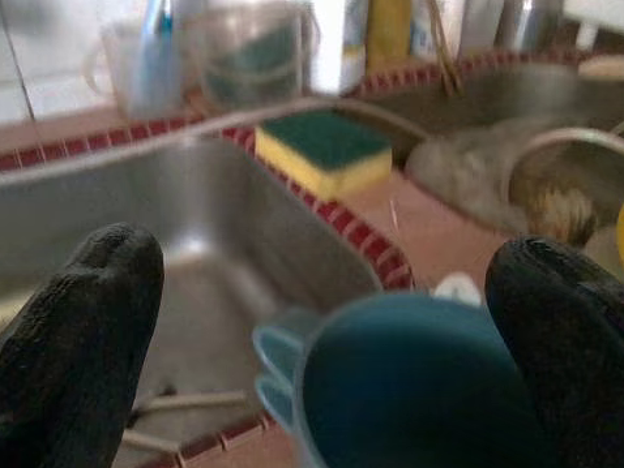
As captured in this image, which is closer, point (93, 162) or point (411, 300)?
point (411, 300)

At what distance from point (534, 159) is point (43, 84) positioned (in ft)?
1.828

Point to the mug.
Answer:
[427, 430]

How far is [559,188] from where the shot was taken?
26.22 inches

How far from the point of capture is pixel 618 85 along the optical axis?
661mm

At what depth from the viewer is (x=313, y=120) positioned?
0.445 m

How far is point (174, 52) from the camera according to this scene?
0.479 meters

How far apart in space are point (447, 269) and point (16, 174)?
0.351 m

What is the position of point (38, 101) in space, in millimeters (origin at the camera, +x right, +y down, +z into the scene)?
(-266, -130, 493)

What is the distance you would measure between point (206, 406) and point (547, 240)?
0.384 metres

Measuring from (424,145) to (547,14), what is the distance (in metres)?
0.279

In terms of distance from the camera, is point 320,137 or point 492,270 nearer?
point 492,270

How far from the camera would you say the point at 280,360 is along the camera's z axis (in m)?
0.179

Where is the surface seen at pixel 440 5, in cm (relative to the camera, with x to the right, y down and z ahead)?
(15.4, -27.5, 62.8)

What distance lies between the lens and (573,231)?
63.5 cm

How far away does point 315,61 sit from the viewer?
21.35 inches

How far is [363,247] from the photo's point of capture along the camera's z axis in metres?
0.360

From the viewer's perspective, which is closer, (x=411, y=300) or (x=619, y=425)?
(x=619, y=425)
